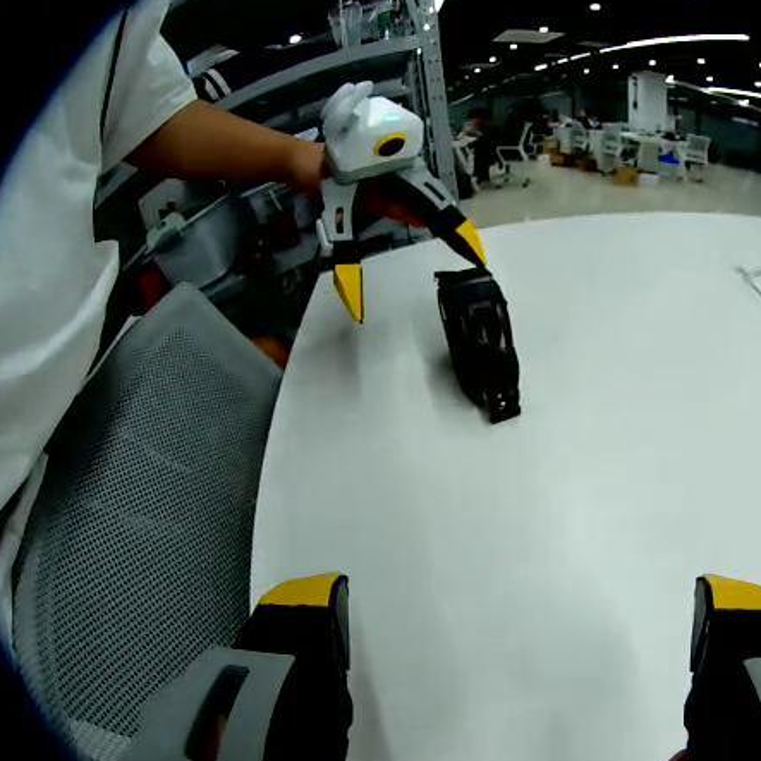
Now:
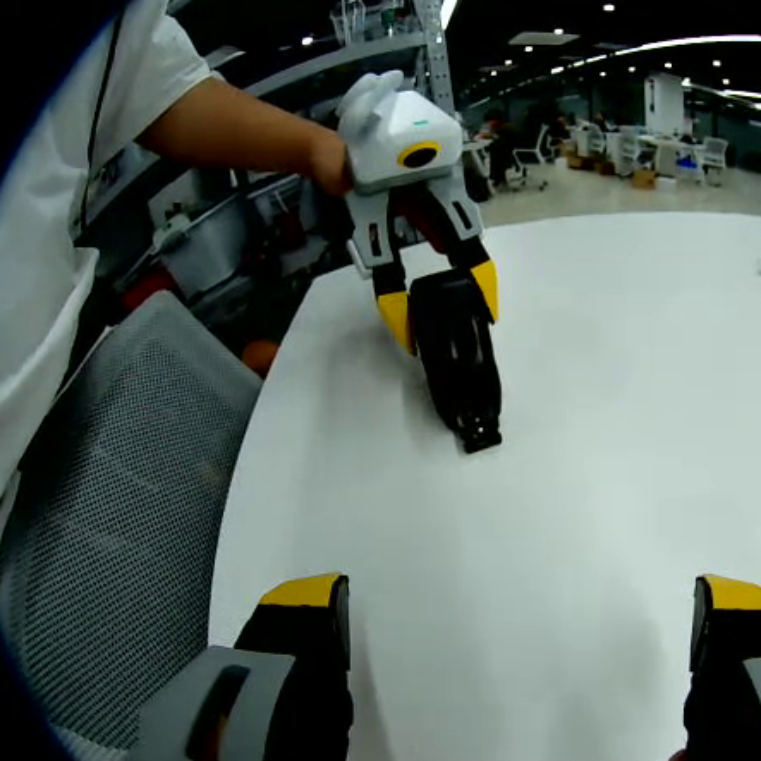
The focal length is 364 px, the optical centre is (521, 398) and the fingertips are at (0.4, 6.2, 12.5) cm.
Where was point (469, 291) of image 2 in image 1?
[488, 287]
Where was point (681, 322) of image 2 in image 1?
[665, 314]
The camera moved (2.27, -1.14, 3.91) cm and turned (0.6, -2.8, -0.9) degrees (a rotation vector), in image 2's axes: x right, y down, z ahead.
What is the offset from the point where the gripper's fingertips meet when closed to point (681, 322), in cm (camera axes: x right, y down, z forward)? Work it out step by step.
Same point in image 1: (665, 314)
Lens distortion: too large to triangulate
Depth ≈ 30.9 cm
Right of the camera ≈ 14.8 cm
Down from the camera ≈ -7.1 cm
From the fingertips = (right, down, depth) - fingertips = (14.8, -7.1, 30.9) - (0.4, 6.2, 12.5) = (14.4, -13.3, 18.4) cm
Would the fingertips close on that exact spot? no
